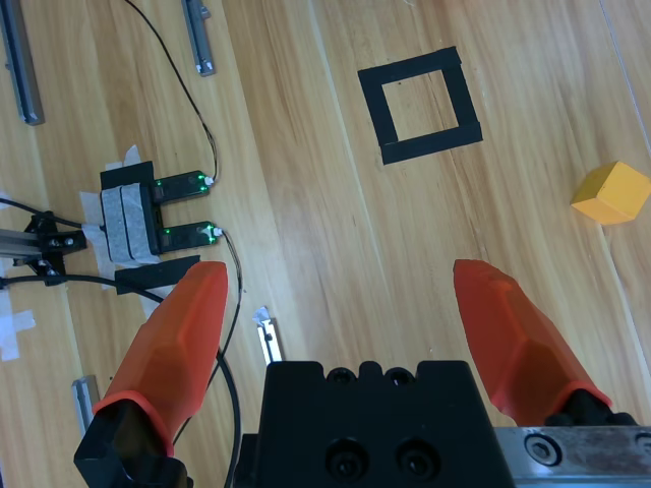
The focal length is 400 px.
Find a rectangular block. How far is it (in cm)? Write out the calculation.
Location: (611, 194)
Edge pixels: (586, 178), (640, 210)
Size in pixels = √((640 − 586)² + (210 − 178)²) = 63 px
Physical size ≈ 5.4 cm
Depth = focal length × physical size ÷ size in pixels = 400 × 5.4 ÷ 63 = 34.3 cm
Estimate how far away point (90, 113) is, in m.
0.413
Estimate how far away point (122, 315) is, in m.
0.397
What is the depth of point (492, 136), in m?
0.395
